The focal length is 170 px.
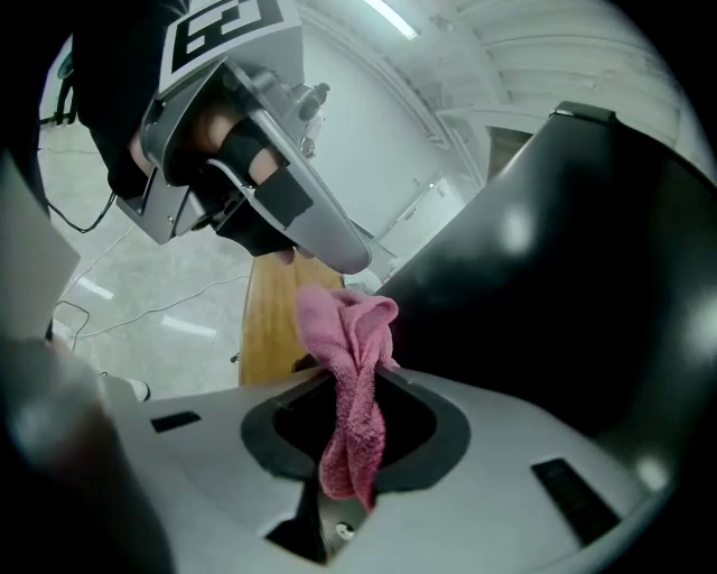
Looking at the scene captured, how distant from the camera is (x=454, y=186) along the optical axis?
318.5cm

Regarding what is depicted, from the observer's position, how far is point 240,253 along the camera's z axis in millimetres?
1339

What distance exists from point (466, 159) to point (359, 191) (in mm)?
2029

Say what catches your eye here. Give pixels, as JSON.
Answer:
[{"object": "cloth", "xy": [353, 371]}, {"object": "glossy fridge wall", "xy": [583, 258]}]

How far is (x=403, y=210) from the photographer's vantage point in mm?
3440

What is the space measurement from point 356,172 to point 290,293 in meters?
3.08

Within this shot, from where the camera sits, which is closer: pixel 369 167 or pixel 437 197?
pixel 369 167

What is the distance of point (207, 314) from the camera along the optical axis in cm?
84.0

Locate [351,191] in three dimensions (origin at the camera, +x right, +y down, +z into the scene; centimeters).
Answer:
(-8.5, -171.9, 291.9)

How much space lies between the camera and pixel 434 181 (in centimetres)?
307.6

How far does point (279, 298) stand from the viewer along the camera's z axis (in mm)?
337

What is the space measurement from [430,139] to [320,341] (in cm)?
387.2

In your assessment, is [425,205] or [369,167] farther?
[425,205]

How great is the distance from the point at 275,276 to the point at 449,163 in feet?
13.41

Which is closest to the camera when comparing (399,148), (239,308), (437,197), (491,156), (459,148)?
(239,308)

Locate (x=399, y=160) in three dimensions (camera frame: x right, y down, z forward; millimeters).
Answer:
(811, -2280, 2693)

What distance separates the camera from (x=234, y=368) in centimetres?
76.1

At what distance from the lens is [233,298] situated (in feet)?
3.41
